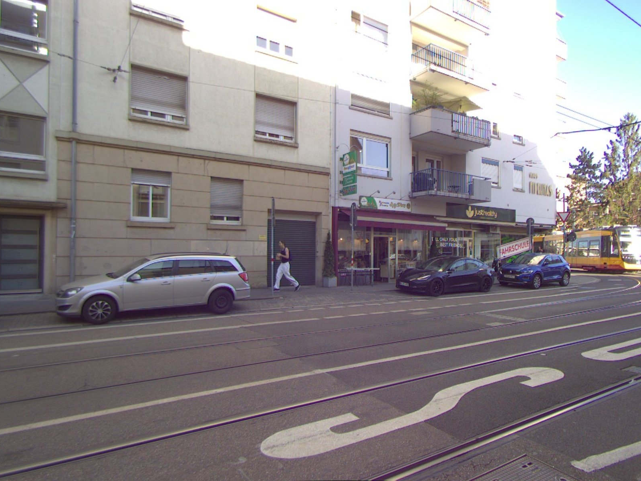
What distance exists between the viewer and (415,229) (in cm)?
2027

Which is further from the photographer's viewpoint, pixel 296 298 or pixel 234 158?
pixel 234 158

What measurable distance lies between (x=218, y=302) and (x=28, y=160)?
8.21 metres

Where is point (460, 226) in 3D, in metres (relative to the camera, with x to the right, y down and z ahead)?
(7.90, -0.77, 21.75)

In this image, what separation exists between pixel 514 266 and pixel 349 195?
812 centimetres

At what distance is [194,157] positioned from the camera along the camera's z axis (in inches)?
550

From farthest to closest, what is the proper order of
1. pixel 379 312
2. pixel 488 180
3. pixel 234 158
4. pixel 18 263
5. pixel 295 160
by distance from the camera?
pixel 488 180, pixel 295 160, pixel 234 158, pixel 18 263, pixel 379 312

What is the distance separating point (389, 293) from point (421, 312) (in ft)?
15.5

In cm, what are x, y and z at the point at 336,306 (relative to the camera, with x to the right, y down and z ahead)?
(46, 177, 1100)

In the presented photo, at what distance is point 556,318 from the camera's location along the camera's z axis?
26.9 feet

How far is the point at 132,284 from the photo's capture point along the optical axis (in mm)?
9440

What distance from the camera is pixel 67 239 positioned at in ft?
40.0

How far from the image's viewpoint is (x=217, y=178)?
14.6 m

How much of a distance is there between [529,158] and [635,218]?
164 ft

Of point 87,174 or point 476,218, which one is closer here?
point 87,174

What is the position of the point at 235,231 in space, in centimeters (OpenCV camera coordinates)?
(-310, -32, 1470)

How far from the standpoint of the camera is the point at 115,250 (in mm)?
12776

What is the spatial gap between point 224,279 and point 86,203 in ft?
17.5

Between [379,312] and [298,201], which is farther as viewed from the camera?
[298,201]

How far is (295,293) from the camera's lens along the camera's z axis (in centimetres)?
1346

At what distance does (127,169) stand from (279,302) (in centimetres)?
640

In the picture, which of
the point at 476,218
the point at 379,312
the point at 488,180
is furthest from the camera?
the point at 476,218

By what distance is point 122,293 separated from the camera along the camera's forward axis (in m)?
9.35
